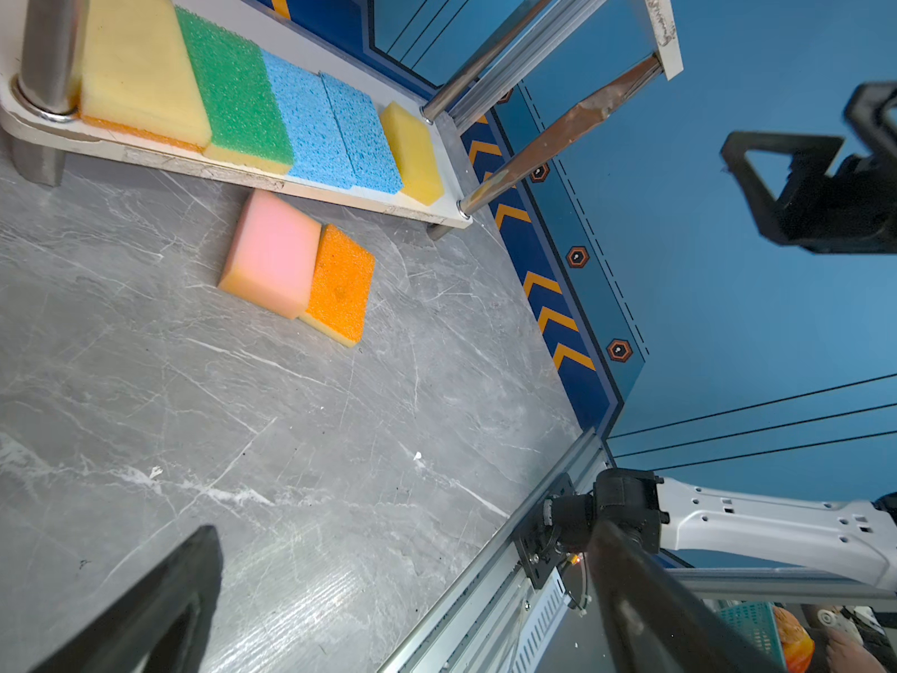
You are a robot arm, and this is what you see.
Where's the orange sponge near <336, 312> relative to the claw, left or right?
Easy: left.

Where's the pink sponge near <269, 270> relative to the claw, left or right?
Easy: left.

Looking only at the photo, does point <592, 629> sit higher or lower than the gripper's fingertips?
Point <592, 629> is lower in the photo.

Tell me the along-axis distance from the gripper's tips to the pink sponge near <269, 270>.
Looks like 25.4 cm.

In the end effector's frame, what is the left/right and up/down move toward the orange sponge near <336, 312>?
Go 6.6 cm left and 6.7 cm down.

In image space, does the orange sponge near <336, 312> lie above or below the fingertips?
The orange sponge near <336, 312> appears above the fingertips in the shot.

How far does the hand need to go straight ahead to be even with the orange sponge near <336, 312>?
28.6 cm or so.

